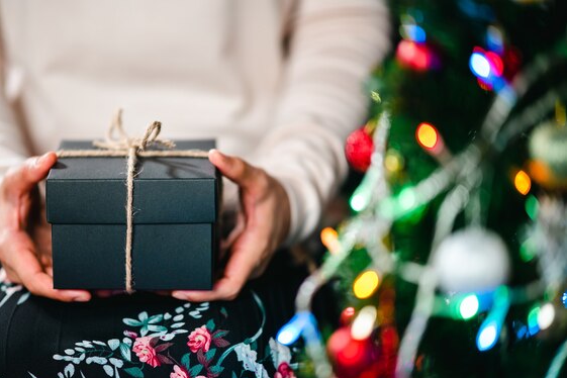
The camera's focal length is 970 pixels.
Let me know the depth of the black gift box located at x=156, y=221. 755 millimeters
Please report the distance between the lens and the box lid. 746 millimeters
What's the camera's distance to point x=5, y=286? 830 millimeters
